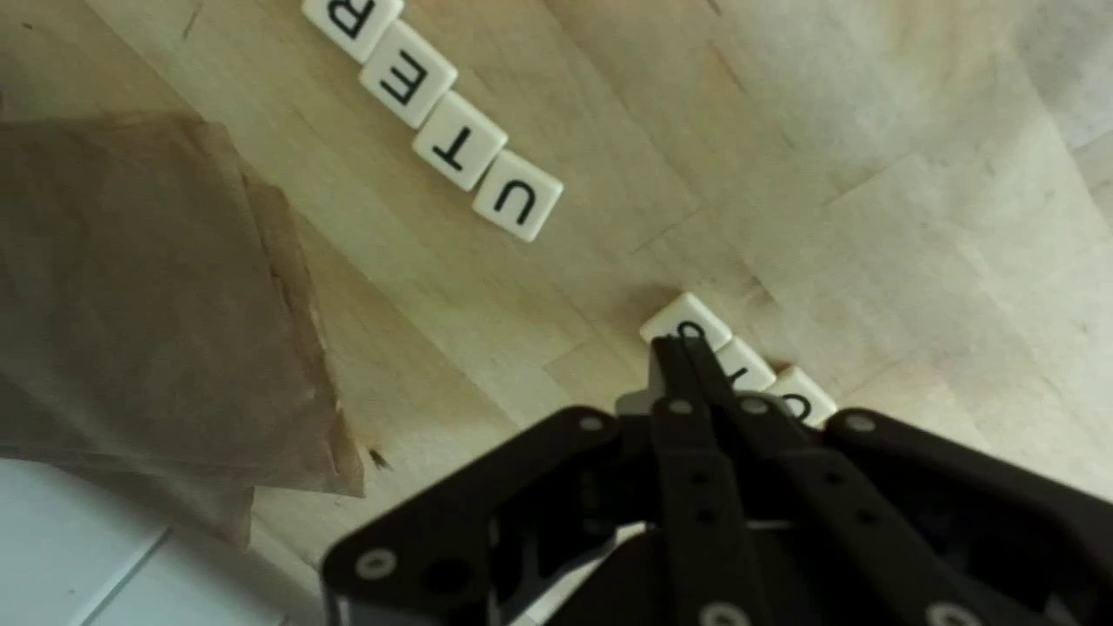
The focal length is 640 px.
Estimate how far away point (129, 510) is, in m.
0.329
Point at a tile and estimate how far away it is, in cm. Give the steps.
Position in the image: (407, 76)
Opposite edges: (375, 46), (437, 101)
Size in the image = sqrt((437 - 375)^2 + (101 - 46)^2) = 83 px
Real size ≈ 1.9 cm
Distance = focal length * real size / size in the image = 640 * 1.9 / 83 = 14.7 cm
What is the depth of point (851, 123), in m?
0.144
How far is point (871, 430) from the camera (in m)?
0.117
